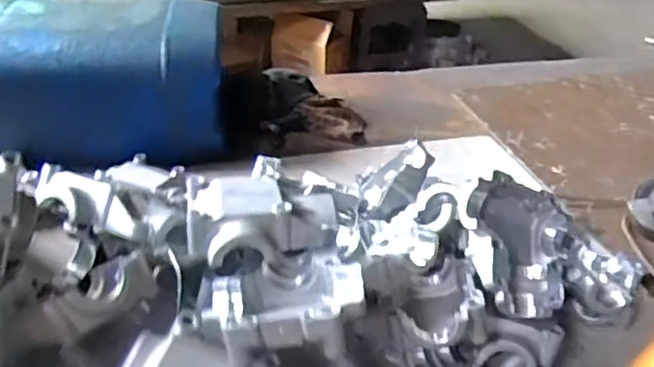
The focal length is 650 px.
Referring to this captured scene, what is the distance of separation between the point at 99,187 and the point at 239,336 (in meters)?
0.230

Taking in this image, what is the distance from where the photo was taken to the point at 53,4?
1.055 m

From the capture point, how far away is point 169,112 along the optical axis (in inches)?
42.48

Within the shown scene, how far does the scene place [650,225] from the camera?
3.107 ft

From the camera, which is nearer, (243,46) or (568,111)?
(568,111)

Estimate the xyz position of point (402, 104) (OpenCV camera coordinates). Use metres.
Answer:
(0.157, -0.166, 1.364)

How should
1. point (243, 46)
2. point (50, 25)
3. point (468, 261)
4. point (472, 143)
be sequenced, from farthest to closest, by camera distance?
1. point (243, 46)
2. point (472, 143)
3. point (50, 25)
4. point (468, 261)

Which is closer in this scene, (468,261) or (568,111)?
(468,261)

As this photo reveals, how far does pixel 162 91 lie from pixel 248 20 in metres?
1.273

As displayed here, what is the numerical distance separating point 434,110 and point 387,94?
110 mm

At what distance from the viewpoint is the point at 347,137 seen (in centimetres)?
120.8

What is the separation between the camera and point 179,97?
1071mm

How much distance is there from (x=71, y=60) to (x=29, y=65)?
0.200 ft

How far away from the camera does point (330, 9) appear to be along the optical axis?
2294mm

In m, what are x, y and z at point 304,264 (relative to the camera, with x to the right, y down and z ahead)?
(-0.022, 0.081, 0.646)

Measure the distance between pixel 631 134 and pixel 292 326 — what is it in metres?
0.933

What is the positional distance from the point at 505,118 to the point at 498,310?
63.5 centimetres

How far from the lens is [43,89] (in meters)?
1.012

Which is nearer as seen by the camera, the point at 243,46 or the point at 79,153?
the point at 79,153

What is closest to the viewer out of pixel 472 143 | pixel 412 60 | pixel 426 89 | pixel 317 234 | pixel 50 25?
pixel 317 234

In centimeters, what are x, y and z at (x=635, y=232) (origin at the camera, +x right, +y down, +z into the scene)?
(44.5, 7.1, 94.0)

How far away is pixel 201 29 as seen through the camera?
1039mm

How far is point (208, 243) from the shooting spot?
1.996 feet
